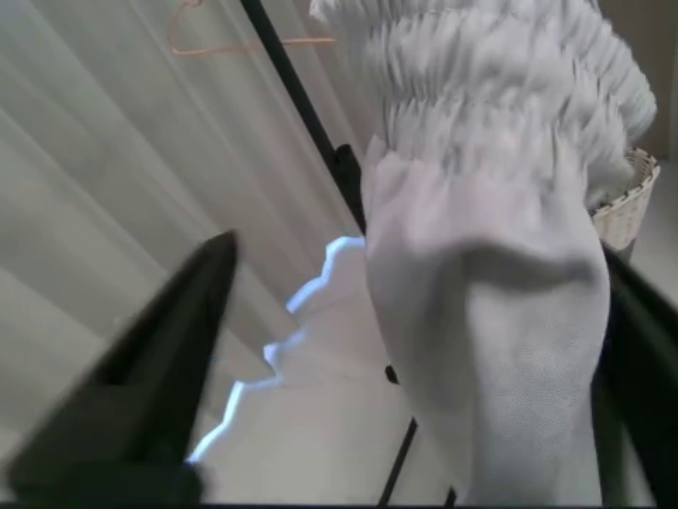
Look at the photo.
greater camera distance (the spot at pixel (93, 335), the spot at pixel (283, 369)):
the spot at pixel (283, 369)
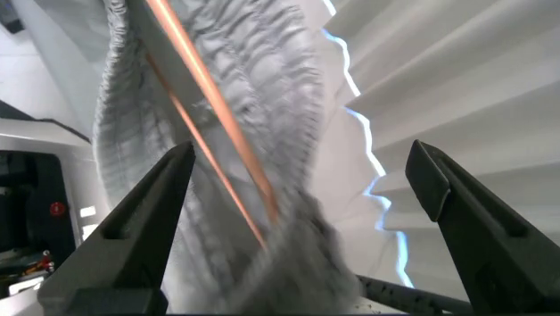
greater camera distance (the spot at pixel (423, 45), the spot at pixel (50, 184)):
the spot at pixel (423, 45)
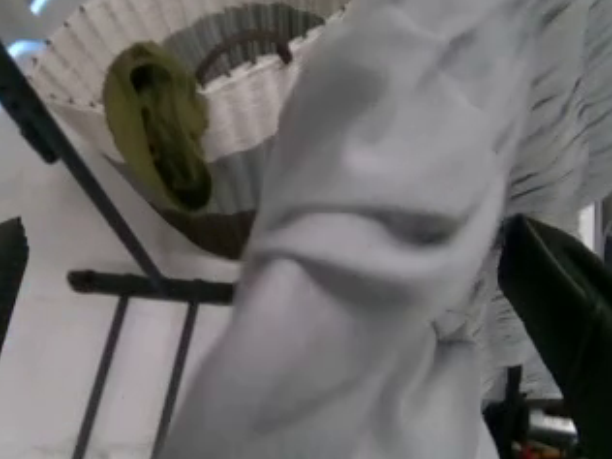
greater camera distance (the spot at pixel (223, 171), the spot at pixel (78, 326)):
the spot at pixel (78, 326)
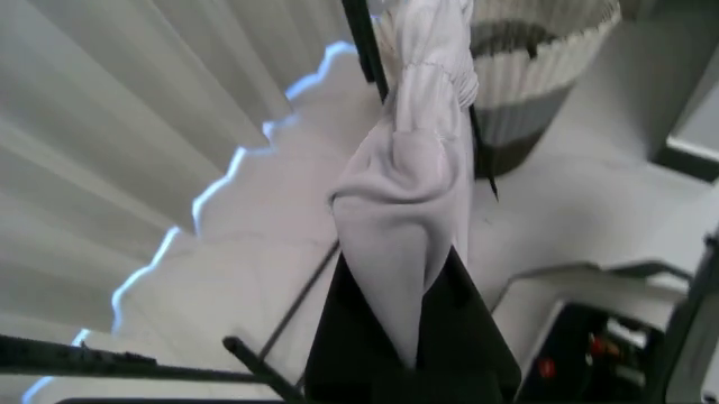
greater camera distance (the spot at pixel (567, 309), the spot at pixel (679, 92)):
the spot at pixel (679, 92)
